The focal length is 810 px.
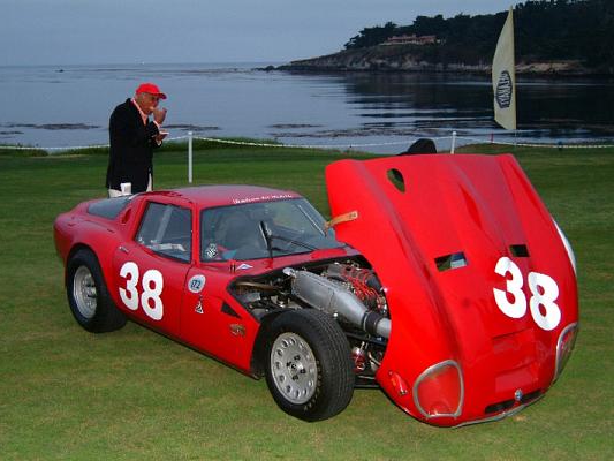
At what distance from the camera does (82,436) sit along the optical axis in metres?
5.03

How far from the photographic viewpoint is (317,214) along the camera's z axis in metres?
6.94

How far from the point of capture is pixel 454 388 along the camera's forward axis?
185 inches

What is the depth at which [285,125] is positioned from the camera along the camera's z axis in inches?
2751

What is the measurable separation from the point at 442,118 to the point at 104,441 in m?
69.1

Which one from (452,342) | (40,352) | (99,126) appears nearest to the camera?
(452,342)

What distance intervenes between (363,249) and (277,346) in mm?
856

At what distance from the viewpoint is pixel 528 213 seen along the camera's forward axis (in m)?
5.82

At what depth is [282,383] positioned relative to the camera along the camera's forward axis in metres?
5.34

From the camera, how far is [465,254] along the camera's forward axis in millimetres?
5182

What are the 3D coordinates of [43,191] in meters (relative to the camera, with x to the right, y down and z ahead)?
(-5.66, -0.83, 17.28)

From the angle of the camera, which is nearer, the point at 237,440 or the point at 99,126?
the point at 237,440

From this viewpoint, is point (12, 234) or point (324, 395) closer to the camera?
point (324, 395)

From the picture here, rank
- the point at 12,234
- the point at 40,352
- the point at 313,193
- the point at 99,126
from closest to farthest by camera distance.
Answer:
the point at 40,352
the point at 12,234
the point at 313,193
the point at 99,126

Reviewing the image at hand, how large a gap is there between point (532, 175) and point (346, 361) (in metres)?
16.2

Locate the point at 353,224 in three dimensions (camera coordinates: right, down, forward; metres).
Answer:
(0.30, -0.04, 5.33)

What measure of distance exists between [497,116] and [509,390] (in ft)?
79.8

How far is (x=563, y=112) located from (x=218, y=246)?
7498 cm

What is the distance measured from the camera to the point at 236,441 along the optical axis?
496cm

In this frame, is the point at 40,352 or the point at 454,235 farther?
the point at 40,352

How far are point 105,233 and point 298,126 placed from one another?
62.1 metres

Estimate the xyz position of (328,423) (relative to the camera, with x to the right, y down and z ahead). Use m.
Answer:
(0.14, 1.26, 5.25)

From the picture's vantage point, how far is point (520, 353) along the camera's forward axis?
193 inches
